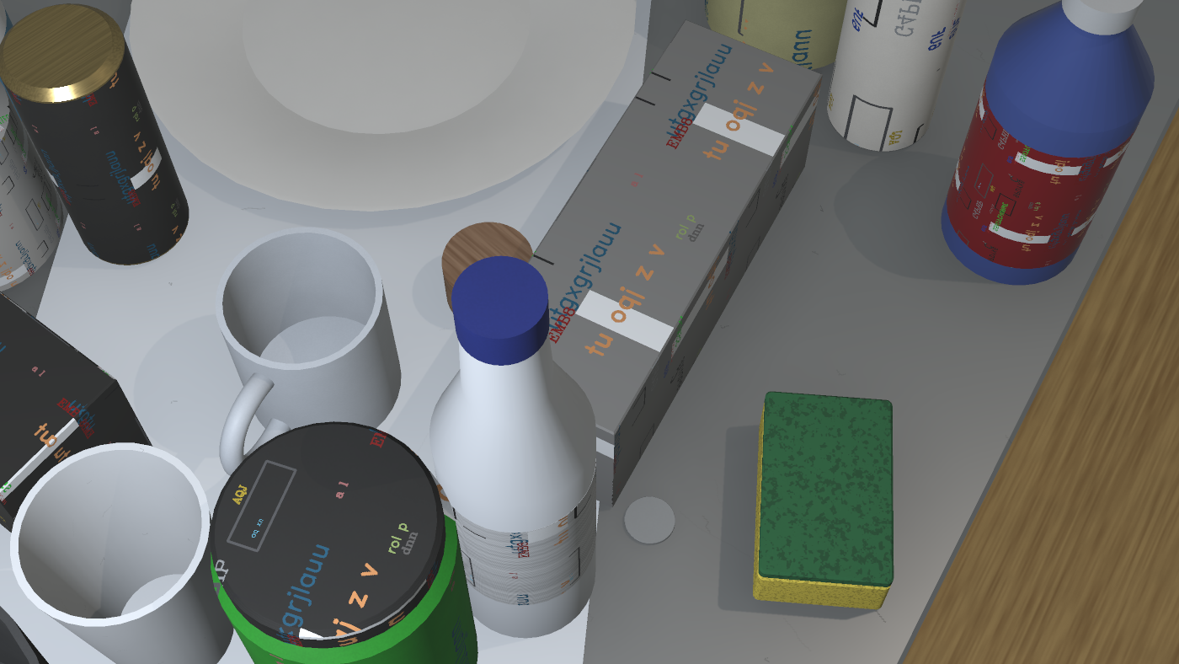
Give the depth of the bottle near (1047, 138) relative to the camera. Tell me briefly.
Around 67.7 centimetres.
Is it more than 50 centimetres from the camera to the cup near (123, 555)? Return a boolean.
True
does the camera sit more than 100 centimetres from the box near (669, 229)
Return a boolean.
False
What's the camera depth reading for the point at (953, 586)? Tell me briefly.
144.7 centimetres from the camera.
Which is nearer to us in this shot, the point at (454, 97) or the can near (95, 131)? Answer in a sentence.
That would be the can near (95, 131).
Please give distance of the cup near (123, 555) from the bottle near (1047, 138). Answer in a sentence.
The distance is about 42.3 centimetres.
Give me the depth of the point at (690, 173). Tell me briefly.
Close to 71.5 centimetres.
